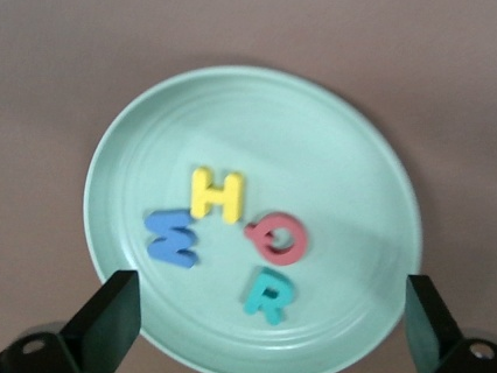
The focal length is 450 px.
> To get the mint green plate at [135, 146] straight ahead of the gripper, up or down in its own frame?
up
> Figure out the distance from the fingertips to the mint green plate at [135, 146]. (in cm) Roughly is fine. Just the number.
15
